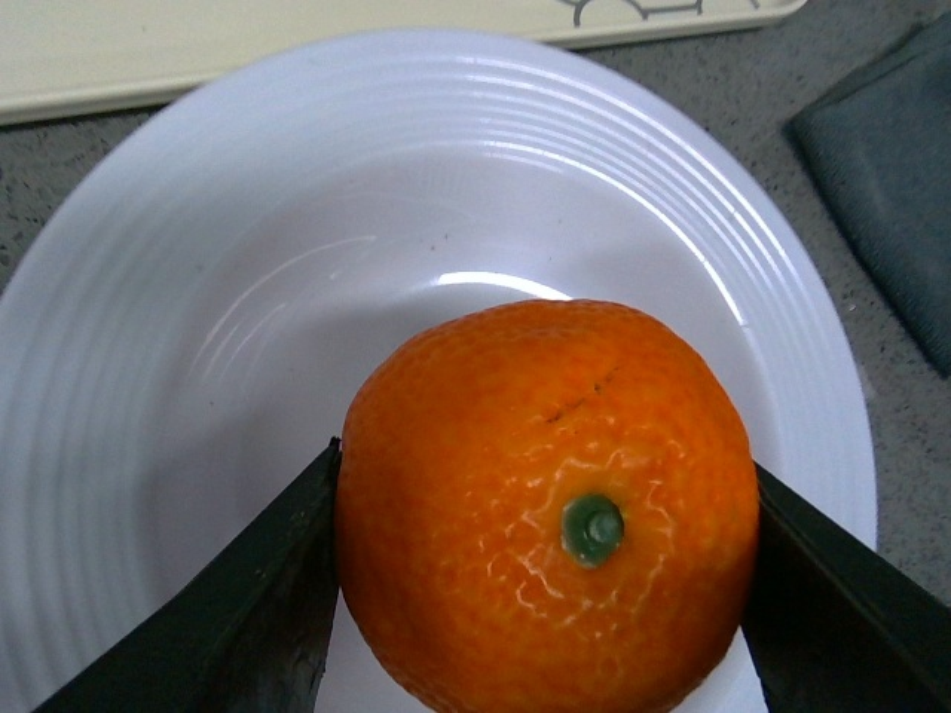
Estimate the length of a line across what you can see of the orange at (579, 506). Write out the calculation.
Real size: about 5.8 cm
Edge pixels: (336, 506), (757, 506)
Apparent size = 757 - 336 = 421 px
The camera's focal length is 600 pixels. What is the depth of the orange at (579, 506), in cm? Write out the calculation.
Depth = focal length * real size / apparent size = 600 * 5.8 / 421 = 8.3 cm
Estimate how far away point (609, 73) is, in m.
0.157
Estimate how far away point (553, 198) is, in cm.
15.7
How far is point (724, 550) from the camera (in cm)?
7.7
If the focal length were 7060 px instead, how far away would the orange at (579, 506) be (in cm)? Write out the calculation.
Depth = focal length * real size / apparent size = 7060 * 5.8 / 421 = 97.3 cm
